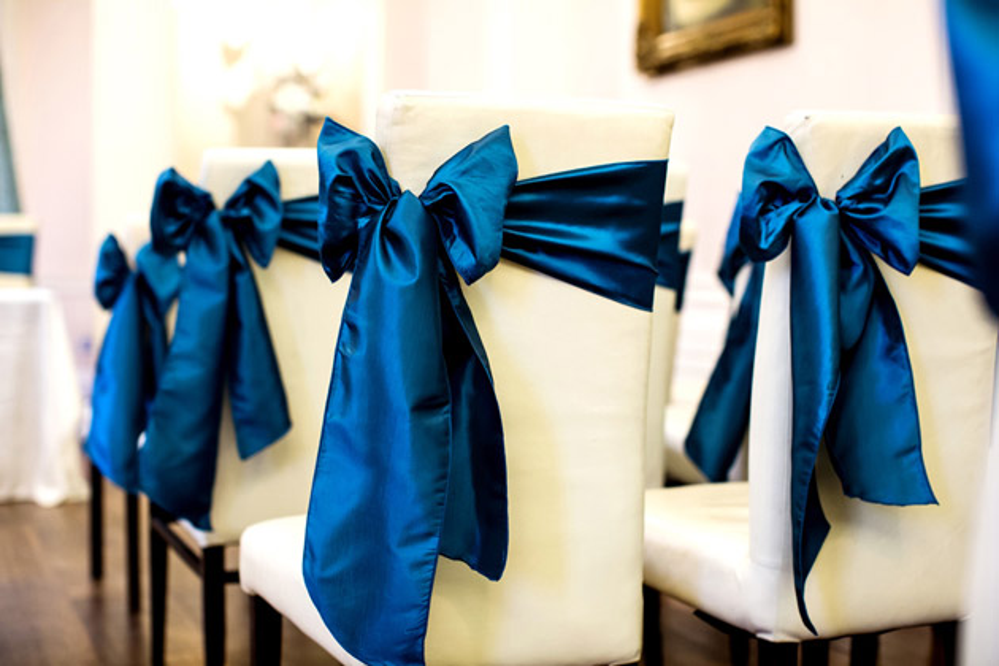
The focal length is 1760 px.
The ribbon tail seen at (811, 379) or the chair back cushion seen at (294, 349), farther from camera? Farther: the chair back cushion
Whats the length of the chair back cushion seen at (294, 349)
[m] Approximately 0.51m.
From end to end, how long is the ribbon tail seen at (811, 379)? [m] It measures roughly 0.46m.
